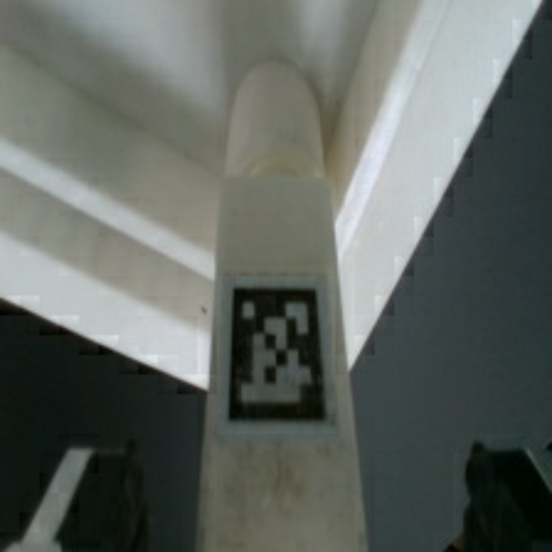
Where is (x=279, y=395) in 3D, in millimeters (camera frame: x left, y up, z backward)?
(0, -15, -85)

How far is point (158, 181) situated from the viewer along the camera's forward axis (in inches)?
5.46

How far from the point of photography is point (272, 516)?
0.075 m

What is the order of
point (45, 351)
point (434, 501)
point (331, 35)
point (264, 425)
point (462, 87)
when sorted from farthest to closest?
point (434, 501)
point (45, 351)
point (331, 35)
point (462, 87)
point (264, 425)

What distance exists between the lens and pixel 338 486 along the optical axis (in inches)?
3.11

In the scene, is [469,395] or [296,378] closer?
[296,378]

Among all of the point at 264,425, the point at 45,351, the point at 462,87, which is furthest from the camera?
the point at 45,351

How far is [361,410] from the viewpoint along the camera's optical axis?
0.217m

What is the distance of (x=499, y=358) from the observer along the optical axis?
0.196 metres

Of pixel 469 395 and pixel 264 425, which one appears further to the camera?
pixel 469 395

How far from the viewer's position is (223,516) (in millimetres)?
74

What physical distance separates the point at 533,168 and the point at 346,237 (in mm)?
81

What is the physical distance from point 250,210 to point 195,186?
0.156 ft

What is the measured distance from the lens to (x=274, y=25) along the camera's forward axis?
0.425 ft

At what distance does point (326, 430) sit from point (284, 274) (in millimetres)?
25

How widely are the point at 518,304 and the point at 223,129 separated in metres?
0.142

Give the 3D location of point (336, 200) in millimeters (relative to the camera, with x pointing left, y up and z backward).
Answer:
(-19, 13, -131)

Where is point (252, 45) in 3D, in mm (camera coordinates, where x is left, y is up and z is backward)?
(9, 43, -132)

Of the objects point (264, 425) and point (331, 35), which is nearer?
point (264, 425)

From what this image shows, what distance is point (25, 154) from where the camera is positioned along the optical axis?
0.120 meters

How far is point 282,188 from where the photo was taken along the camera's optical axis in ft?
0.354

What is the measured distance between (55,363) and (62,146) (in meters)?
0.107

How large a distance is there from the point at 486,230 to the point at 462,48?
76mm
